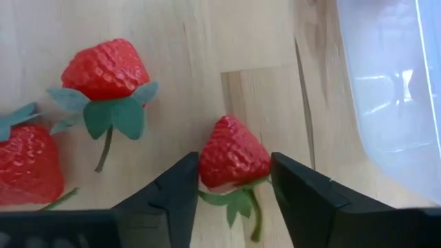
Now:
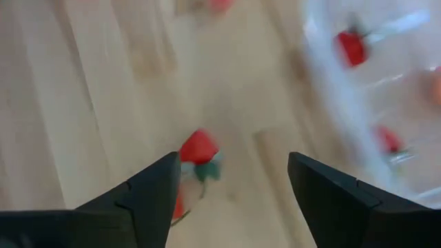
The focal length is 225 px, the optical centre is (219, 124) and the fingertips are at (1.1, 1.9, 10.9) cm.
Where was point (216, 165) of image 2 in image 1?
[140, 106]
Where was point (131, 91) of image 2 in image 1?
out of view
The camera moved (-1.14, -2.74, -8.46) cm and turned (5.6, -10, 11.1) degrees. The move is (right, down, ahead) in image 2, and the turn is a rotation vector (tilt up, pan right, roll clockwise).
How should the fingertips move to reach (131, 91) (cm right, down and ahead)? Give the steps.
Same point in image 1: out of view, so can't triangulate
Estimated depth ≈ 21.3 cm
Right of the camera = (x - centre x) · depth / focal length = (131 - 219) · 21.3 / 225 = -8.3 cm
Down from the camera = (y - centre y) · depth / focal length = (91 - 124) · 21.3 / 225 = -3.1 cm
From the fingertips = (right, down, depth) - fingertips = (-8.3, -3.1, 21.3) - (1.1, 1.9, 10.9) = (-9.4, -5.0, 10.4) cm
Is that point where the fingertips would close? no
